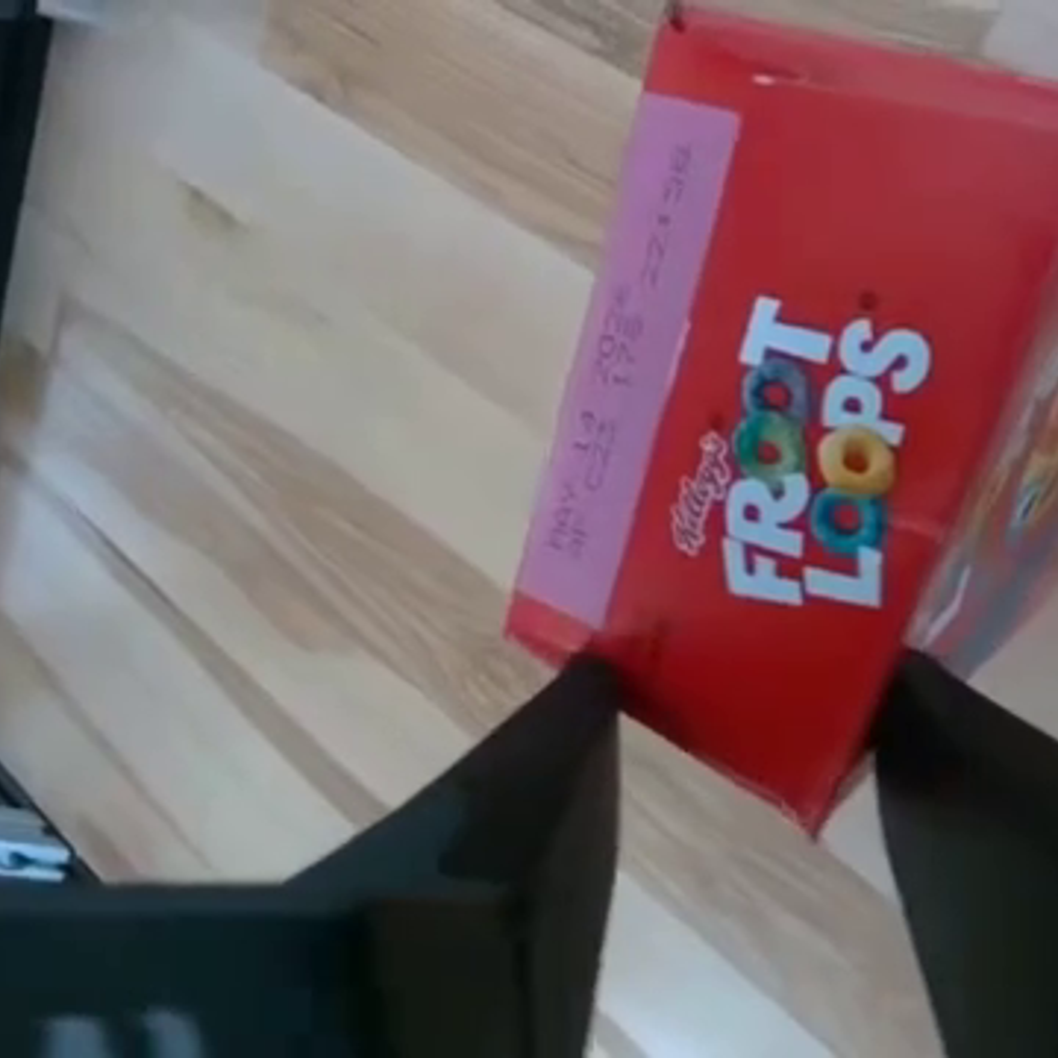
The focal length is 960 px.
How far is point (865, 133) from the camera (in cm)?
7.8
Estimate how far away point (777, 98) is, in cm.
8.1
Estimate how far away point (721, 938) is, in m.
0.231
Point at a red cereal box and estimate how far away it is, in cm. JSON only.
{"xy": [906, 254], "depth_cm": 7.8}
